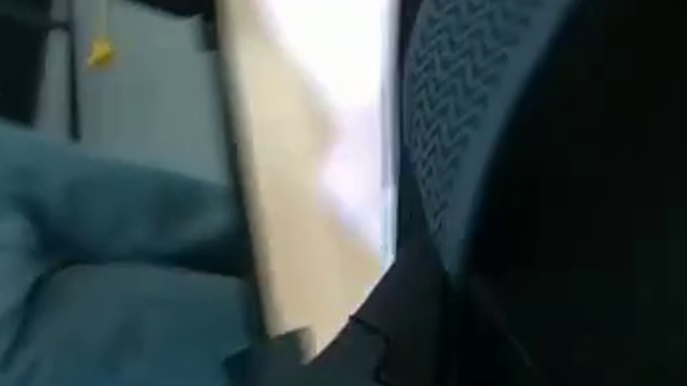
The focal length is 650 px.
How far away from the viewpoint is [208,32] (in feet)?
1.21

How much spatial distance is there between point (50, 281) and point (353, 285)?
500 mm

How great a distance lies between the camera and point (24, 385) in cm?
61.8

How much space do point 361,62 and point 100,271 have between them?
57.1 cm

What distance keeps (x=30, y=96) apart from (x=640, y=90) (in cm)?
244.8

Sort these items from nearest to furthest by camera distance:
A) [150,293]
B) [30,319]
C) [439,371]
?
[439,371] < [30,319] < [150,293]

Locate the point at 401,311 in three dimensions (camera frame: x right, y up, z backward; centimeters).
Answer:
(0.7, -1.4, -7.6)

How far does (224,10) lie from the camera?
0.36m

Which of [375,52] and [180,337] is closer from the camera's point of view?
[375,52]

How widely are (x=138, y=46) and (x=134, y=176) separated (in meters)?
1.40

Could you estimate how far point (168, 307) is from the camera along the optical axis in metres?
0.76

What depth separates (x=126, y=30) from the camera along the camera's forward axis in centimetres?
210.6

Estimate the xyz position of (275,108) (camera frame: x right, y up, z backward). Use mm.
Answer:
(-34, 43, -326)

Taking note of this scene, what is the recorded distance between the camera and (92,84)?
7.270ft

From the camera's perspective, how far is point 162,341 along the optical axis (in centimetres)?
73.7

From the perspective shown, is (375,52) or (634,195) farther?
(375,52)

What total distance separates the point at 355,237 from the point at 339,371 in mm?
219

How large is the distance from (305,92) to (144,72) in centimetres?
182.4

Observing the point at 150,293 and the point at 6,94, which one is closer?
the point at 150,293

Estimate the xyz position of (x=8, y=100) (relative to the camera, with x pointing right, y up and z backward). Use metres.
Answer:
(-1.136, 0.318, -2.236)

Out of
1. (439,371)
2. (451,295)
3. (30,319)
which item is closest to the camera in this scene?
(439,371)

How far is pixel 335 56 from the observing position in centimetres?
25.2

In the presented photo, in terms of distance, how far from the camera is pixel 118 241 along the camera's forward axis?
754 mm
